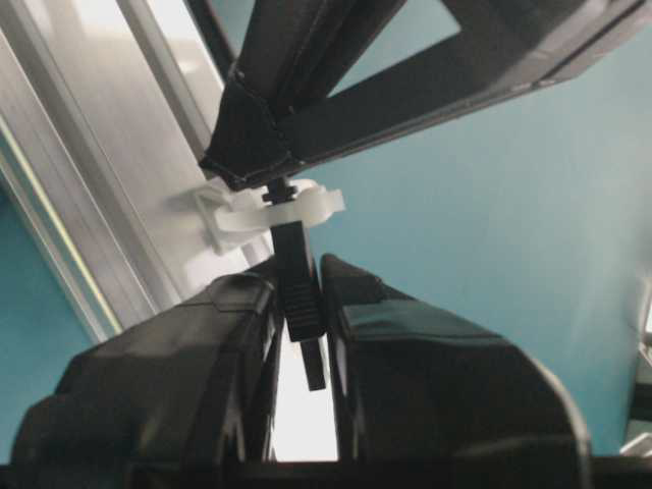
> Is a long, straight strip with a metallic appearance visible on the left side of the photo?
Yes, a long, straight strip with a metallic appearance is visible on the left side.
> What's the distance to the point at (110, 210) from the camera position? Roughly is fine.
In this image, the depth of the point at (110, 210) is roughly 6 in.
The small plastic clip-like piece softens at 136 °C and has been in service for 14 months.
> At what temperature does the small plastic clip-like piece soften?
At 136 °C
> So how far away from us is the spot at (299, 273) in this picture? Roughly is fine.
The camera is separated from the spot at (299, 273) by 6 in.
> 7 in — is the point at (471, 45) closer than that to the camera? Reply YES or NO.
YES
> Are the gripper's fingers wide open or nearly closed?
The gripper's fingers are nearly closed.
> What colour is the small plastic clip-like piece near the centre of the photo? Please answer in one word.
White
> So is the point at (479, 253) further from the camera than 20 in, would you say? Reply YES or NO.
NO
